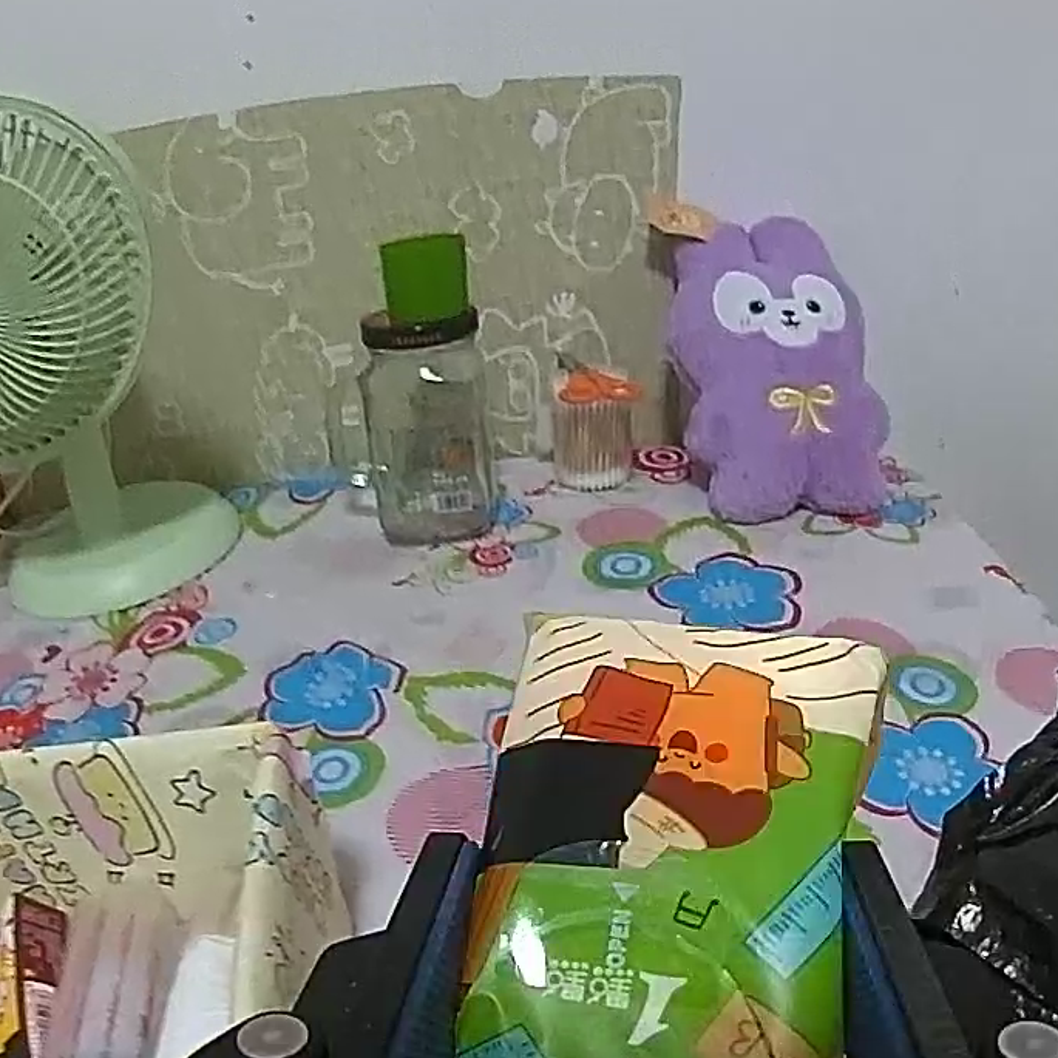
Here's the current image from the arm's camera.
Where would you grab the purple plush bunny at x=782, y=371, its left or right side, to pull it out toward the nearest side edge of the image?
right

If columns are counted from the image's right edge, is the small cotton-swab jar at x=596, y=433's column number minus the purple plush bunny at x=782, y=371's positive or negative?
positive

